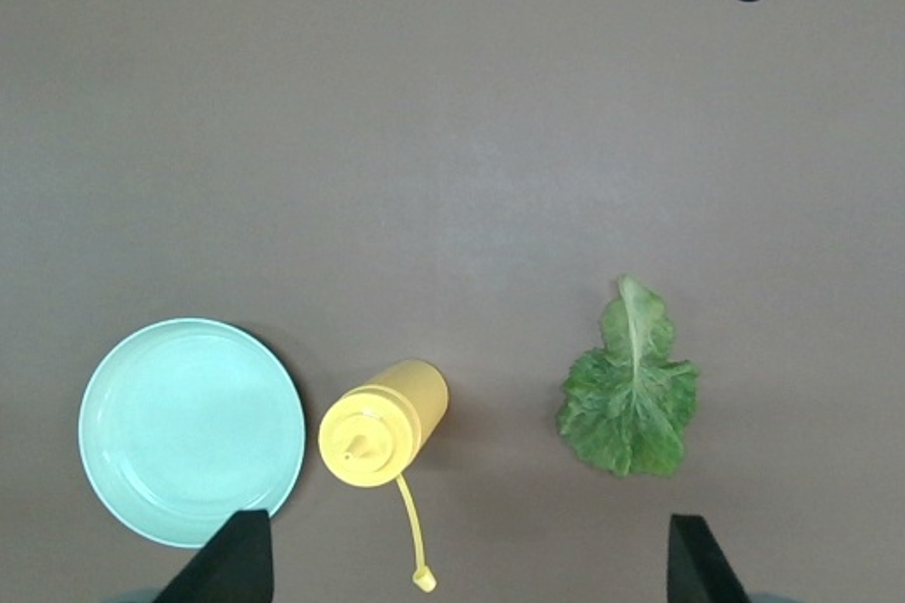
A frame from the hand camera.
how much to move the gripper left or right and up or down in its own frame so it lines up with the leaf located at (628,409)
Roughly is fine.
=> right 105 mm, then down 93 mm
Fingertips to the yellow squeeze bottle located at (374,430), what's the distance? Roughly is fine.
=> 276 mm
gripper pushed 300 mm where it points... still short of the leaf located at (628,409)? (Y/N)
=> Y
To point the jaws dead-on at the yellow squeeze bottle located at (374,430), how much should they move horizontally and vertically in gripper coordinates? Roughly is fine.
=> left 79 mm, then down 61 mm
